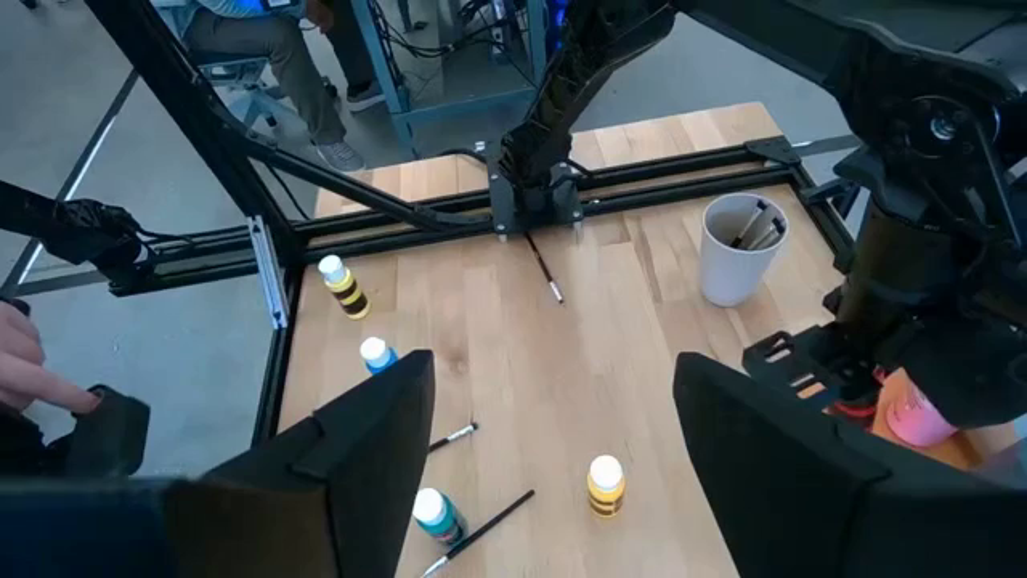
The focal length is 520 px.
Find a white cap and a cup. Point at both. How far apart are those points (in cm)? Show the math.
White cap: pixel (604, 471), depth ≈ 44.2 cm
Cup: pixel (732, 267), depth ≈ 56.1 cm
Gap across the image ≈ 23.9 cm
Depth gap = 56.1 - 44.2 = 11.9 cm
Straight-line distance = √(gap across the image² + depth gap²) = √(23.9² + 11.9²) = 26.7 cm
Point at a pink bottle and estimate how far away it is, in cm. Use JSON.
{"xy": [918, 424], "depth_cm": 48.7}
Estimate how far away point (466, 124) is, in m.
2.19
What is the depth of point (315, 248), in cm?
77.1
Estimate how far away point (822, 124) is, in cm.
202.5
